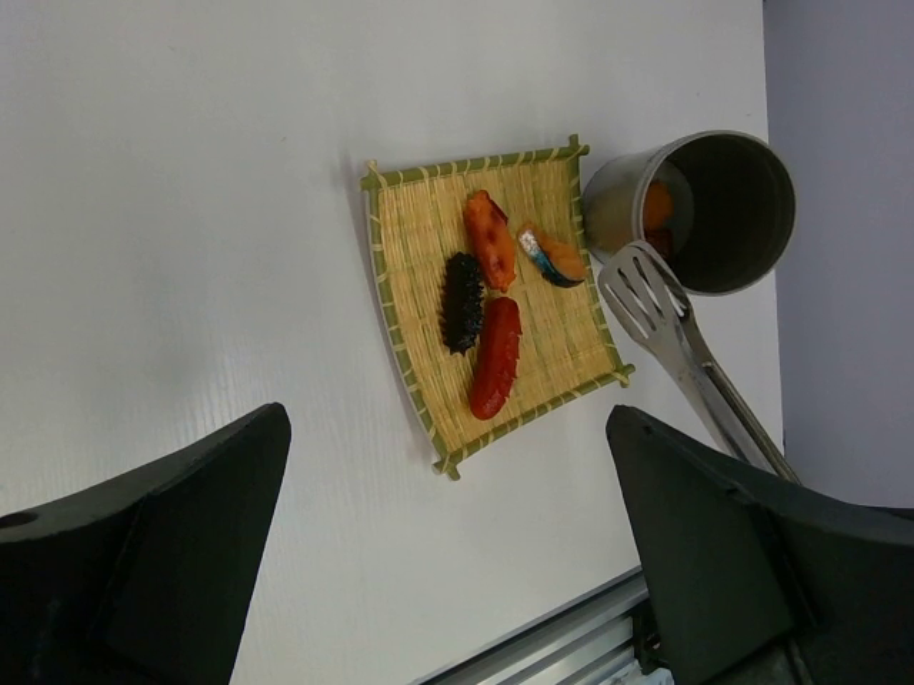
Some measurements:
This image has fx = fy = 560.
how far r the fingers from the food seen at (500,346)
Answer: Roughly 270 mm
